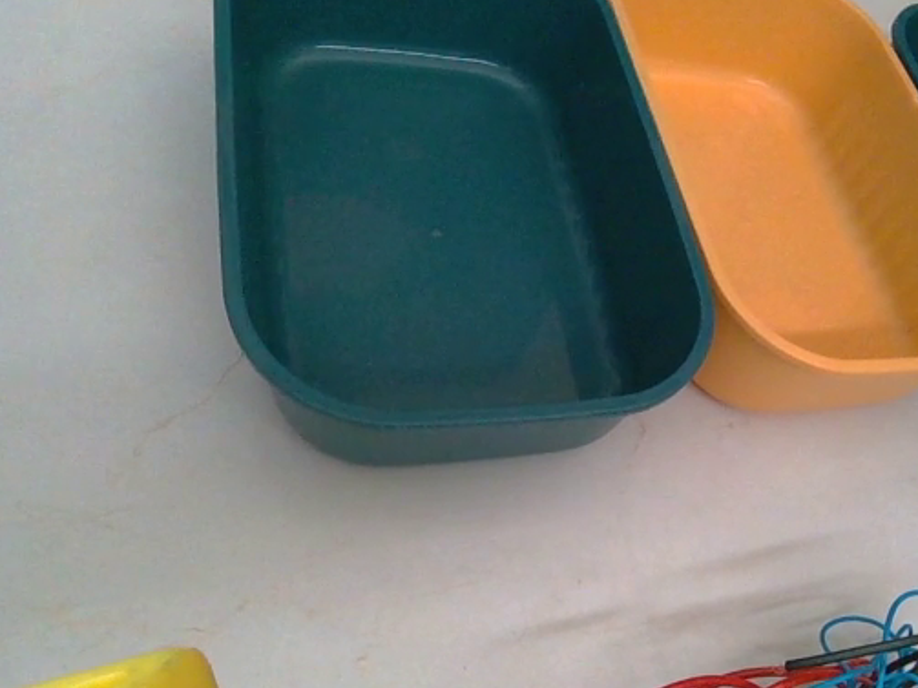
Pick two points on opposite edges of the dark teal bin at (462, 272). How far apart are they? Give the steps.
Physical size ≈ 16.2 cm
Edges: (222, 224), (684, 211)
Apparent size = sqrt((684 - 222)^2 + (224 - 211)^2) = 462 px
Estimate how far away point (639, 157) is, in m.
0.295
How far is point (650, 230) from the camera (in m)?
0.290
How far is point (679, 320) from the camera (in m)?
0.269
